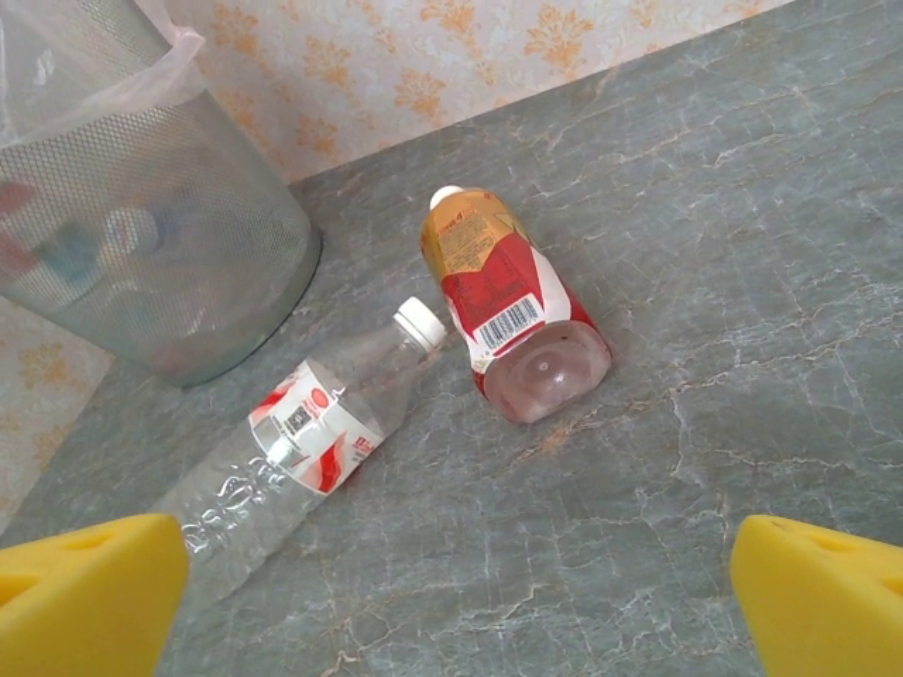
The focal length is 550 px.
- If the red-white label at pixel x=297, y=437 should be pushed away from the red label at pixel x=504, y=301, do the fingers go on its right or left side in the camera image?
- Right
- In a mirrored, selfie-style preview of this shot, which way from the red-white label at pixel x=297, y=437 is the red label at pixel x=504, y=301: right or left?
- Left
